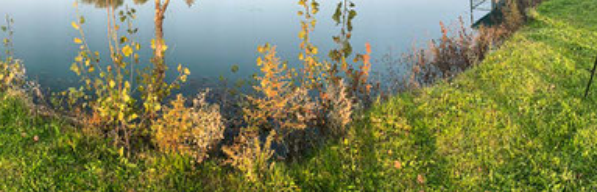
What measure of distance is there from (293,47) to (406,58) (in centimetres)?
268

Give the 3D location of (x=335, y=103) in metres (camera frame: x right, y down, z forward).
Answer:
(0.42, 0.09, 6.42)

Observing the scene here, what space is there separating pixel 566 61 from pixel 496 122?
2810 millimetres

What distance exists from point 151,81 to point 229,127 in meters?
1.47

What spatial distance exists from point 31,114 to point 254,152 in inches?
110

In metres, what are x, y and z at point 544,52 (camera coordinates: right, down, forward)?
(3.76, -0.69, 8.88)

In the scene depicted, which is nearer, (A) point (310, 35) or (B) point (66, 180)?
(B) point (66, 180)

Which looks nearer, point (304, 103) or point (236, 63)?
point (304, 103)

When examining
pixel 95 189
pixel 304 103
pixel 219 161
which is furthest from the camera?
pixel 304 103

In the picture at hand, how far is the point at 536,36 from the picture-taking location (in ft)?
33.7

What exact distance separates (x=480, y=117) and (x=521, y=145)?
2.29 ft

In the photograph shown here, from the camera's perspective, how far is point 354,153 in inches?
226

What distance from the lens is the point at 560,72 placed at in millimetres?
7858

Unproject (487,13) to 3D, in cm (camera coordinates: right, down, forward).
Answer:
(553, -248, 1681)

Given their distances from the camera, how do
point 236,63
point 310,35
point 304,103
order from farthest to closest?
point 310,35 → point 236,63 → point 304,103

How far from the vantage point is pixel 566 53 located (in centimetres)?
877

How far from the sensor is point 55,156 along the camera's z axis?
505cm

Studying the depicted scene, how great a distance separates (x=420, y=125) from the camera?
624 centimetres

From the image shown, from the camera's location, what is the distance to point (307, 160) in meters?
5.85

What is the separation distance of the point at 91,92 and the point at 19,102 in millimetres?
1741

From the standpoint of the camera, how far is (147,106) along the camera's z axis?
538 cm

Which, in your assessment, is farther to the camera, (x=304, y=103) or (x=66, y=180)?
(x=304, y=103)

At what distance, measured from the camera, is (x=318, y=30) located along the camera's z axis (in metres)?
13.9
